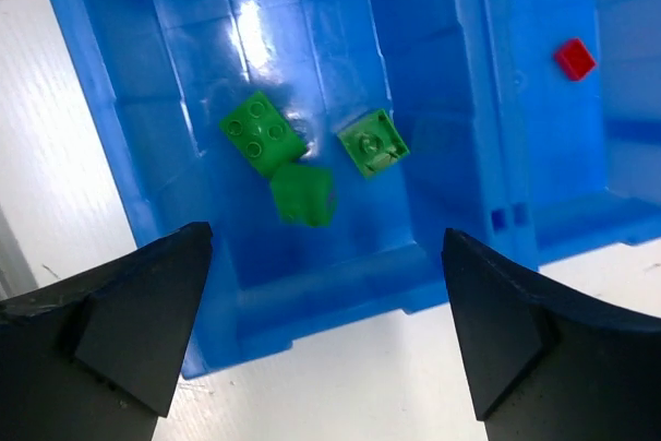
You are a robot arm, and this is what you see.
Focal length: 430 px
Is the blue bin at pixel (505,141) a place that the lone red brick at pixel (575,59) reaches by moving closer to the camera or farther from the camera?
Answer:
Closer.
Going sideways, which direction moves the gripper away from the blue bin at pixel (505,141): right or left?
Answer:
Left.
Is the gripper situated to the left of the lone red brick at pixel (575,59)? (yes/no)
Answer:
Yes.
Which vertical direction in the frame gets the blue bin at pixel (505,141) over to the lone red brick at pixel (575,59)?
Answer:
Up.
